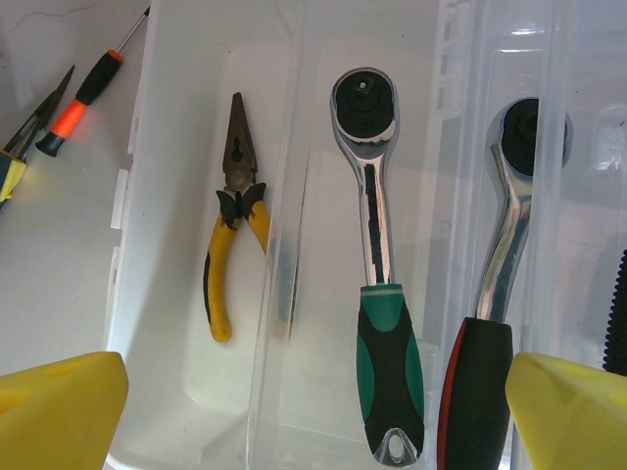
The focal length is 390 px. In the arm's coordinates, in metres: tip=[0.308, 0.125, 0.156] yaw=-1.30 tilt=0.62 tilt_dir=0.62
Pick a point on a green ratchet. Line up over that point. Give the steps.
Green ratchet: at (364, 110)
Where the gripper would land: (350, 337)
Offset right in the picture ≈ 0.007 m
Offset up in the picture ≈ 0.088 m
Picture right, in the arm's axes = (cos(yaw), sin(yaw)) = (cos(-1.30), sin(-1.30)) = (0.267, -0.964)
Picture up, in the arm's axes = (-sin(yaw), cos(yaw)) = (0.964, 0.267)
Move = offset right × picture right + offset up × picture up = 0.007 × (0.267, -0.964) + 0.088 × (0.964, 0.267) = (0.087, 0.017) m
Goal = tip + move = (0.308, 0.125) + (0.087, 0.017) = (0.395, 0.142) m
Distance to move = √(0.087² + 0.017²) = 0.089 m
Lined up already (within 0.02 m)? 0.089 ≥ 0.02, so no
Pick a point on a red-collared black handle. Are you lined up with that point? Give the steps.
Red-collared black handle: at (473, 421)
Where the gripper would land: (350, 337)
Offset right in the picture ≈ 0.043 m
Offset up in the picture ≈ -0.026 m
Picture right, in the arm's axes = (cos(yaw), sin(yaw)) = (cos(-1.30), sin(-1.30)) = (0.267, -0.964)
Picture up, in the arm's axes = (-sin(yaw), cos(yaw)) = (0.964, 0.267)
Move = offset right × picture right + offset up × picture up = 0.043 × (0.267, -0.964) + (-0.026) × (0.964, 0.267) = (-0.014, -0.048) m
Goal = tip + move = (0.308, 0.125) + (-0.014, -0.048) = (0.294, 0.077) m
Distance to move = √((-0.014)² + (-0.048)²) = 0.050 m
Lined up (within 0.02 m)? 0.050 ≥ 0.02, so no
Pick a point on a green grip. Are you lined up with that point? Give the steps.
Green grip: at (388, 359)
Where the gripper would land: (350, 337)
Offset right in the picture ≈ 0.015 m
Offset up in the picture ≈ -0.007 m
Picture right, in the arm's axes = (cos(yaw), sin(yaw)) = (cos(-1.30), sin(-1.30)) = (0.267, -0.964)
Picture up, in the arm's axes = (-sin(yaw), cos(yaw)) = (0.964, 0.267)
Move = offset right × picture right + offset up × picture up = 0.015 × (0.267, -0.964) + (-0.007) × (0.964, 0.267) = (-0.003, -0.016) m
Goal = tip + move = (0.308, 0.125) + (-0.003, -0.016) = (0.305, 0.109) m
Distance to move = √((-0.003)² + (-0.016)²) = 0.016 m
Lined up (within 0.02 m)? 0.016 < 0.02, so yes
